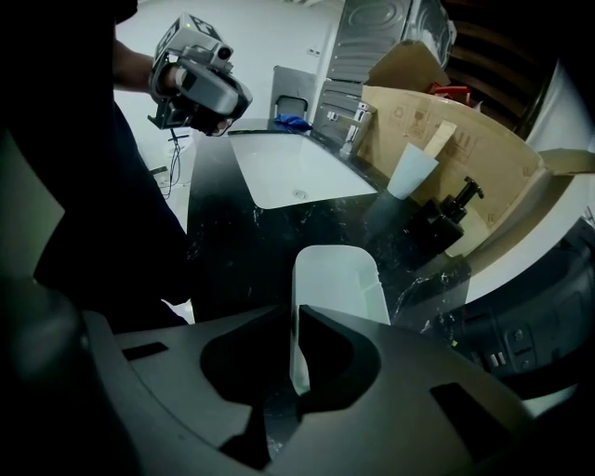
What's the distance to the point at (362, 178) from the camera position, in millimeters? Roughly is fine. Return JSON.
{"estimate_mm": 326}

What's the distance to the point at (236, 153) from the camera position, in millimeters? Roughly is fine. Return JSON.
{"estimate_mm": 300}

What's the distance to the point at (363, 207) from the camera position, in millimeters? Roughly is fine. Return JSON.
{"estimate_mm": 230}

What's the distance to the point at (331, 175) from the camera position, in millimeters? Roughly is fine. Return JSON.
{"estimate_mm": 304}

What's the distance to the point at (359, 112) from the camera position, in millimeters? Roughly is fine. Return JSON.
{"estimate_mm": 316}

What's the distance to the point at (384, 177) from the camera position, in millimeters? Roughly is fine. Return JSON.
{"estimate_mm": 364}

